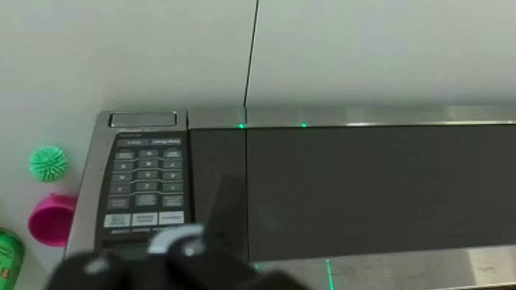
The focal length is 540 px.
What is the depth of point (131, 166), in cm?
47.7
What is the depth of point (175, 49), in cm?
56.2
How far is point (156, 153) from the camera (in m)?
0.500
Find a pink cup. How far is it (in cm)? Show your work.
Pixel: (53, 212)
Edge pixels: (44, 244), (56, 195)
Size in pixels = √((56 - 44)² + (244 - 195)²) = 50 px
Actual size ≈ 5.8 cm
Distance from the camera = focal length × actual size / size in pixels = 540 × 5.8 / 50 = 62.6 cm
